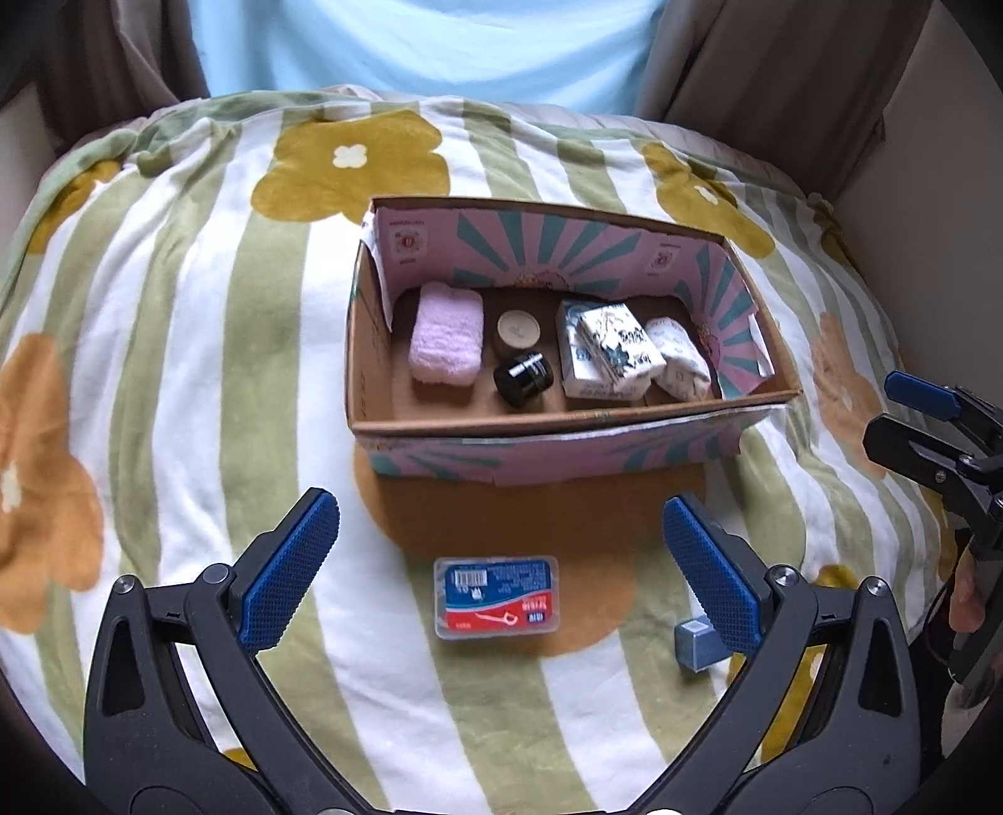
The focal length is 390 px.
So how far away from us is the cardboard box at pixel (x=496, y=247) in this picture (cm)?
Looks like 29.9 cm.

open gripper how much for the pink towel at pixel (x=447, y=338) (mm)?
51 mm wide.

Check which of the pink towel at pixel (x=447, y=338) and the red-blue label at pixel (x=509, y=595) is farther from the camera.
Farther: the pink towel

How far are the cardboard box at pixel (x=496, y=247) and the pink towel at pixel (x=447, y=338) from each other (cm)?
The distance is about 8.7 cm.

